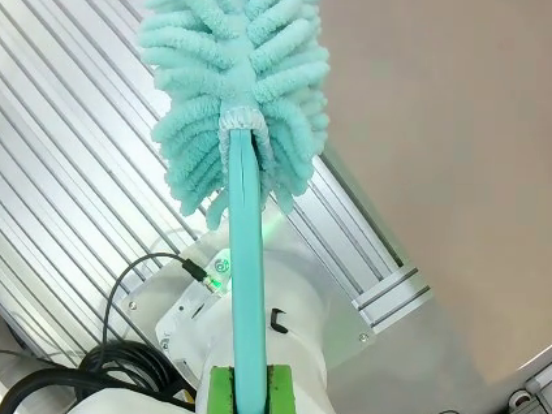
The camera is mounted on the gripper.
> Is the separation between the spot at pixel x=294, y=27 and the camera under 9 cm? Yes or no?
No
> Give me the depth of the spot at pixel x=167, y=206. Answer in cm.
55.0 cm
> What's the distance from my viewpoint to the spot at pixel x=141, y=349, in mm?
569 mm
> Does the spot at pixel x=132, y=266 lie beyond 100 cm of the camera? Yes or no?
No
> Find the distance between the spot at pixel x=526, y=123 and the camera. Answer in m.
0.371 m
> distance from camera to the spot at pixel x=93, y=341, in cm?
58.8 cm
